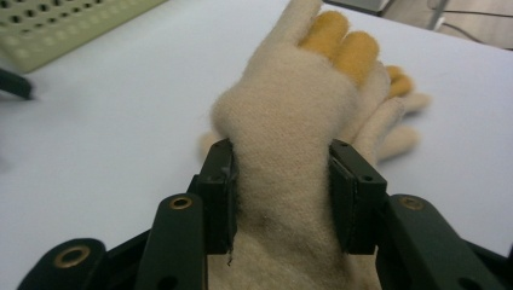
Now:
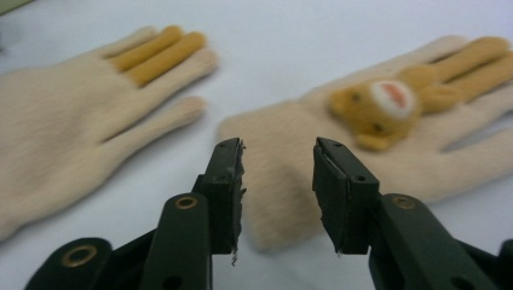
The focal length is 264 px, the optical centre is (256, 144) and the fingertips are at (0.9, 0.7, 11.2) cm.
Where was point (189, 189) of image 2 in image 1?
[184, 189]
